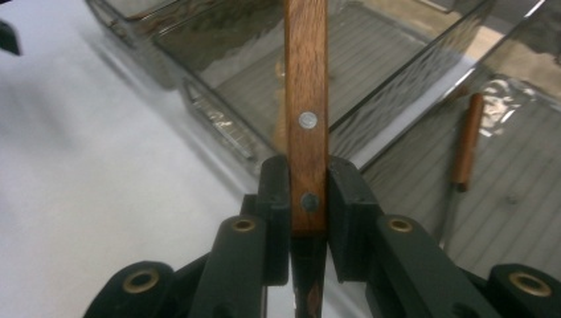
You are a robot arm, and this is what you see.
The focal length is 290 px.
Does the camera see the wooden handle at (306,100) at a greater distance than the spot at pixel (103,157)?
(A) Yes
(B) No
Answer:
(B) No
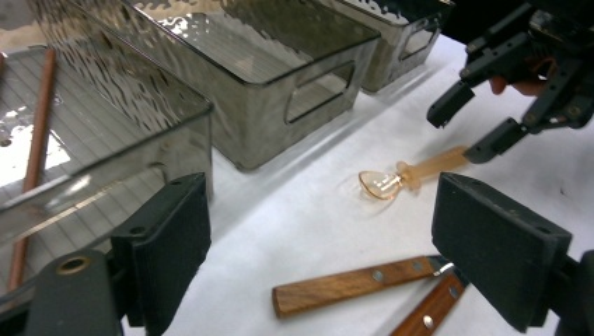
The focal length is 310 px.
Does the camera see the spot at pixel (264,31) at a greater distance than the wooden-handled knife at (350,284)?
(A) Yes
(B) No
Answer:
(A) Yes
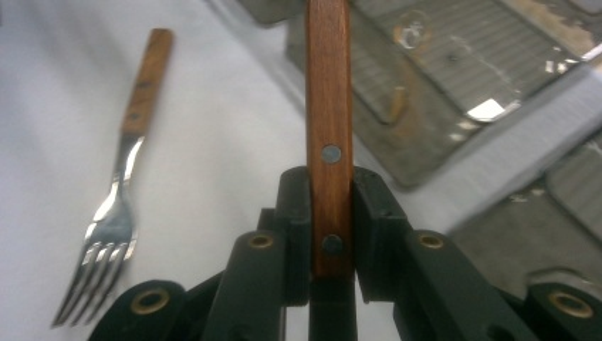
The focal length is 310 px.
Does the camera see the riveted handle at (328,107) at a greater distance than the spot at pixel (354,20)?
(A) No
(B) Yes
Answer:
(A) No
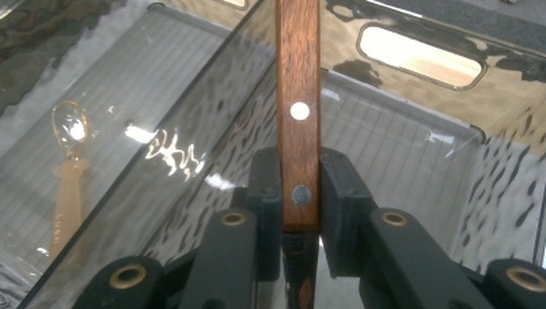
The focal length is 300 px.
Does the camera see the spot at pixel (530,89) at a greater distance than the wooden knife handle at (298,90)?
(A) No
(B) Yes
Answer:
(B) Yes
